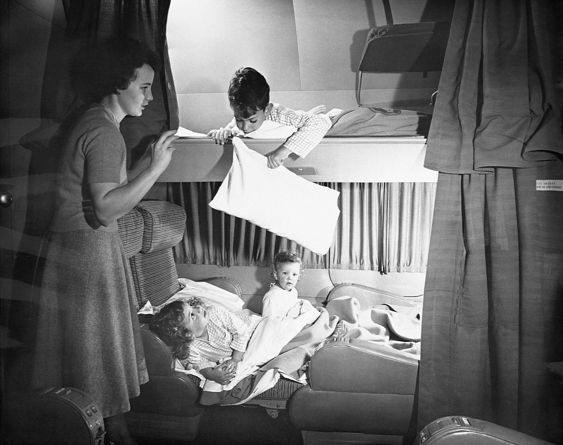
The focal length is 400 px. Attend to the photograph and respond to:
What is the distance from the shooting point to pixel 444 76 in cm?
130

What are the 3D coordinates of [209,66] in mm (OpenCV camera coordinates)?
(-250, -543, 1397)

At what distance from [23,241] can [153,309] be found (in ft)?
1.62

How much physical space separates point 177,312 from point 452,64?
1.26 meters

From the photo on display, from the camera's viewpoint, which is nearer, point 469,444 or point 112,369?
point 469,444

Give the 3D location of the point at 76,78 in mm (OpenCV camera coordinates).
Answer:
(-705, -497, 1386)

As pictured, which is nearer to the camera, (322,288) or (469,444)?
(469,444)

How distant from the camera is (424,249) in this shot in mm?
1493

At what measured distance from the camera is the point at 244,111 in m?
1.39

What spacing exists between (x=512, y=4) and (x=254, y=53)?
0.83 m

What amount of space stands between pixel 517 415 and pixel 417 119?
1.06 m

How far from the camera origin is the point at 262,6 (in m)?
1.35

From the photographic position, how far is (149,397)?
146 centimetres

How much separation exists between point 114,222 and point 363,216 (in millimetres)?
885

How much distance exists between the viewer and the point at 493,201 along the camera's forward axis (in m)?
1.33

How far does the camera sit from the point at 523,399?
134 cm

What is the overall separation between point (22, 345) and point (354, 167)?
1.30 meters

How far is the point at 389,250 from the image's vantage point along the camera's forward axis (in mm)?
1500

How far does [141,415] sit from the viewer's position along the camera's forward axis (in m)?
1.48

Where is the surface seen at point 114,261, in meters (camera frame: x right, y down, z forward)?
(-0.57, 0.14, 1.39)
